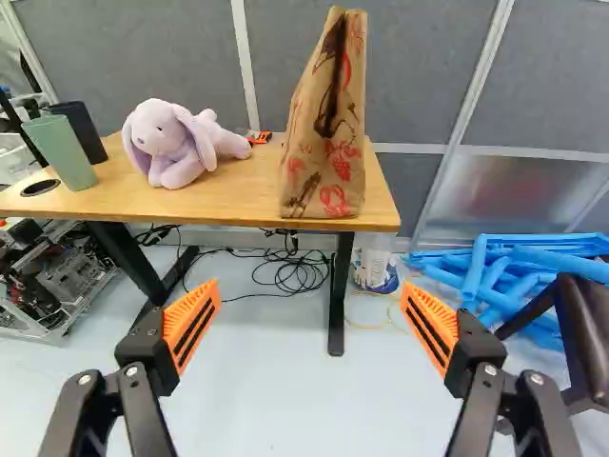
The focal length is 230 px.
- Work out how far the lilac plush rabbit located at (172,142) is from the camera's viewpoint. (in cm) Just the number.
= 53.7
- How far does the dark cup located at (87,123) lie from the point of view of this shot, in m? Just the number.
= 0.638
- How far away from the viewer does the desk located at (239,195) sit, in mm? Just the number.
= 572
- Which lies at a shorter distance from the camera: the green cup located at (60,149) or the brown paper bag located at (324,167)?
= brown paper bag
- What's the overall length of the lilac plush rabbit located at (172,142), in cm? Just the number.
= 25.4
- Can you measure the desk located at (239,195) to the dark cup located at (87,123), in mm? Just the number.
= 531
